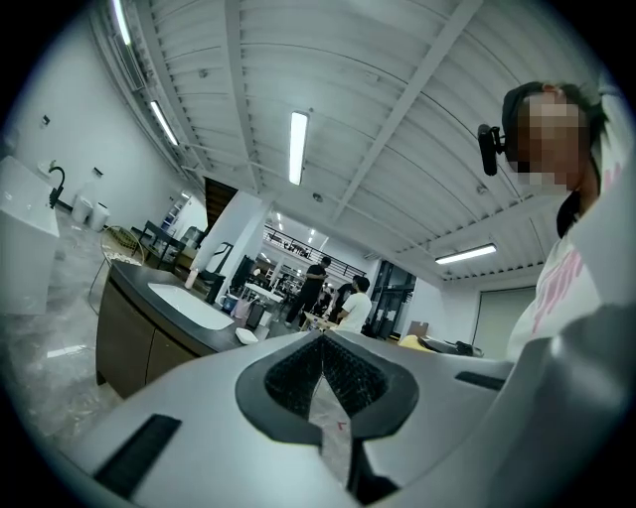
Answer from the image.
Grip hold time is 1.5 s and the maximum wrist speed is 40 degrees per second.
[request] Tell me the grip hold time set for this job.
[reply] The grip hold time is set to 1.5 s.
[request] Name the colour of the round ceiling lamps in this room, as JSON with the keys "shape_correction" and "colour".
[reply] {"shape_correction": "the ceiling lamps are long and straight, not round", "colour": "white"}
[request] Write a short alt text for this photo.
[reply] Fisheye view from a gripper of a bright, white-walled workspace with a few people in the background and a person with a blurred face close by on the right.
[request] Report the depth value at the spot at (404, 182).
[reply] approximately 1.74 m
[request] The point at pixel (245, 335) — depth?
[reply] approximately 0.53 m
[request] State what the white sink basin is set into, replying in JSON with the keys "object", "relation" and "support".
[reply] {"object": "white basin", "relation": "in", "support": "dark countertop of a brown cabinet"}
